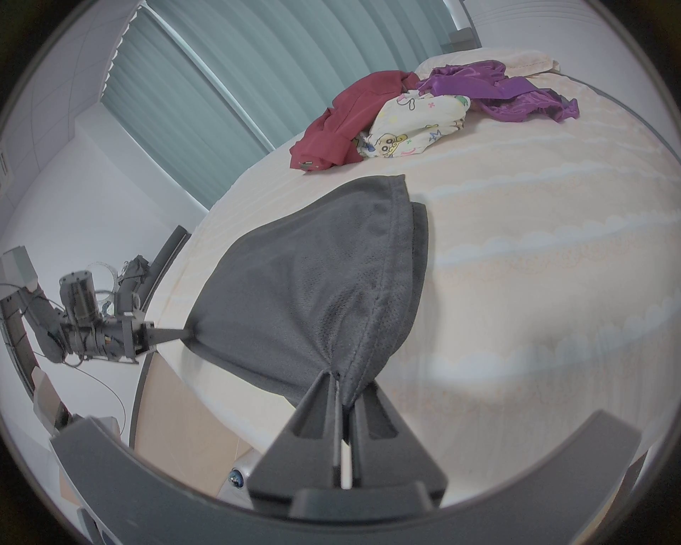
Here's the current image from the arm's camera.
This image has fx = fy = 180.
<question>Quick one: how much further out is pixel (x=269, y=119) than pixel (x=310, y=359), in cm? Just the number.</question>
<answer>112.2</answer>
<question>How far away does pixel (x=228, y=354) sit from the point where this was shot, in cm? Just the number.</question>
<answer>17.7</answer>
<question>From the camera, how far is pixel (x=244, y=352), in cm? Just the number.</question>
<answer>16.4</answer>
<question>For this photo, is pixel (x=417, y=164) or pixel (x=478, y=295) closer to the camera?</question>
<answer>pixel (x=478, y=295)</answer>
<question>Does pixel (x=490, y=191) sit beyond the 8.8 centimetres mark from the camera? Write 1 for yes and 0 for no.</question>
<answer>1</answer>
